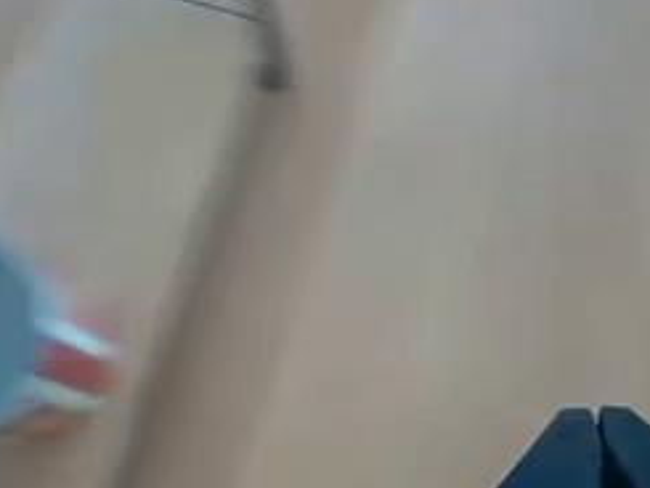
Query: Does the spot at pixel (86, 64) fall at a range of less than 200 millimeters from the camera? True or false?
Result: False
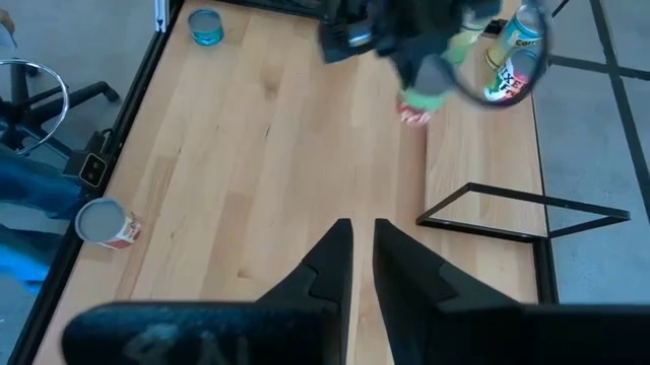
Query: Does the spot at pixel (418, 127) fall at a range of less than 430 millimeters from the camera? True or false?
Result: False
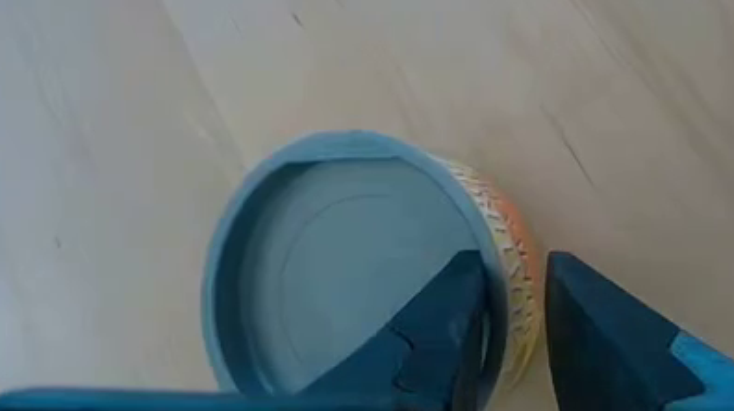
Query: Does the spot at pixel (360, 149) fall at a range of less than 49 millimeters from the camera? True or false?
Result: False
